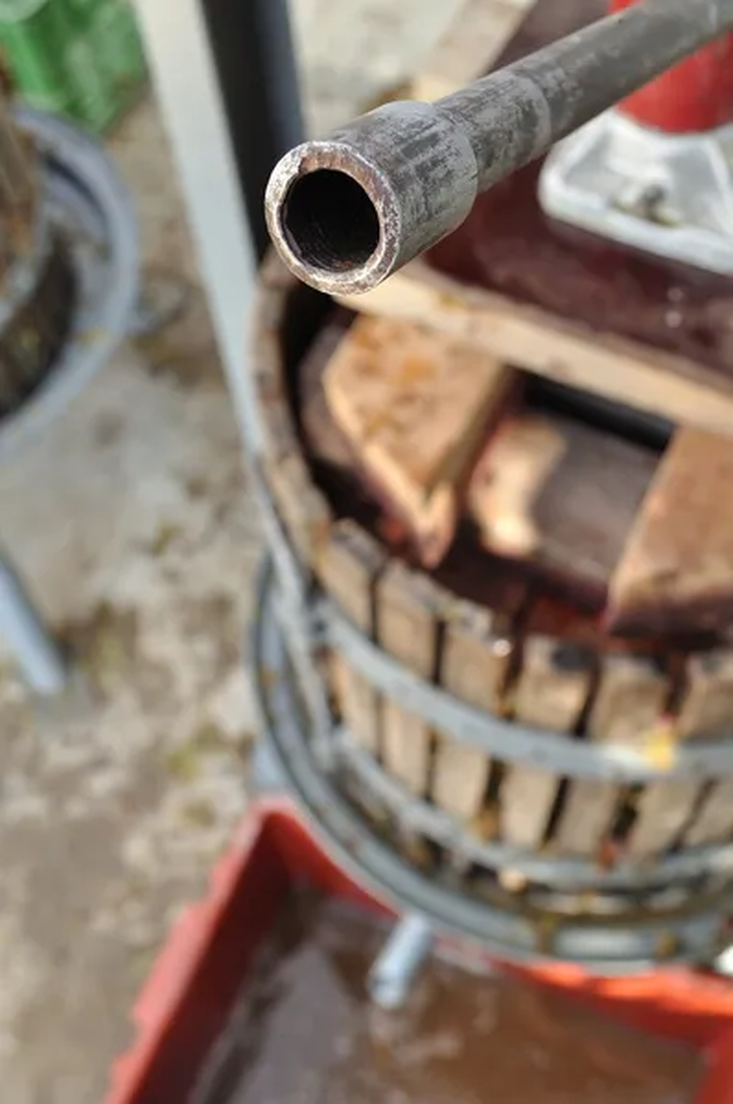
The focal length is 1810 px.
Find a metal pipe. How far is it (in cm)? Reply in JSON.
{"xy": [400, 961], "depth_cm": 129.6}
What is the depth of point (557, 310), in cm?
83.6
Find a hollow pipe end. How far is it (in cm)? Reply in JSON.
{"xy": [334, 218], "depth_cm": 50.8}
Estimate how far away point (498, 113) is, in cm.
49.4
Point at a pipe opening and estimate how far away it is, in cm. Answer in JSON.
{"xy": [330, 221], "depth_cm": 50.8}
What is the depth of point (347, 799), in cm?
114.0
